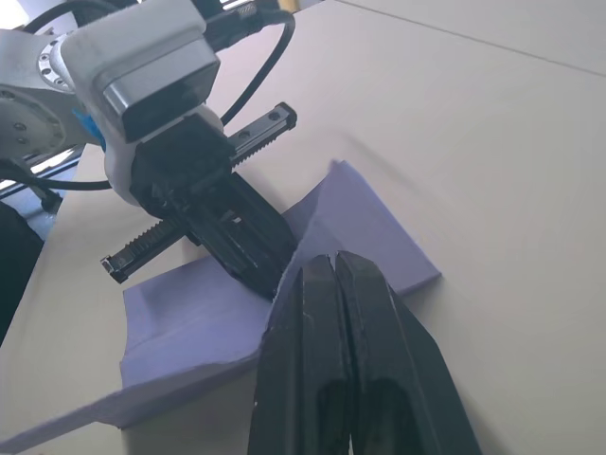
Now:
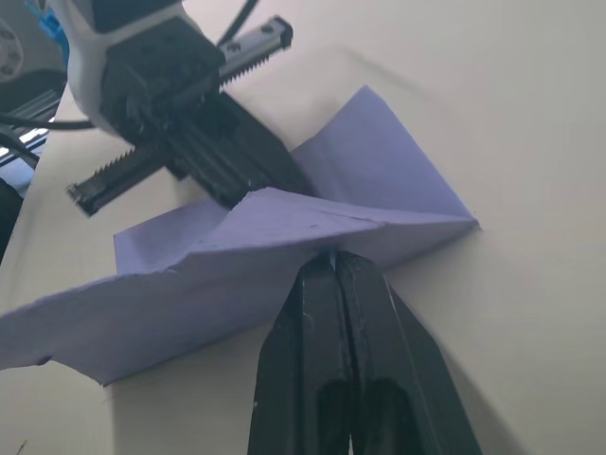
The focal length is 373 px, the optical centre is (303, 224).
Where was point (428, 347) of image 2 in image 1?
on the gripper
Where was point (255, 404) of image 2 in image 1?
on the gripper
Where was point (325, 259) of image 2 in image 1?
on the gripper
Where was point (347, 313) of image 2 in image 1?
on the gripper
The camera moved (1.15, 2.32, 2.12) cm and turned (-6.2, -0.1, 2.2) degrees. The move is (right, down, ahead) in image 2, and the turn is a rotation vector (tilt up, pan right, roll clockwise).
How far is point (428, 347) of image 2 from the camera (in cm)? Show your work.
In image 1: it moves with the camera, so can't triangulate
Estimated depth ≈ 6.4 cm
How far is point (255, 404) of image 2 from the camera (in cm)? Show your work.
In image 1: it moves with the camera, so can't triangulate
Estimated depth ≈ 5.8 cm
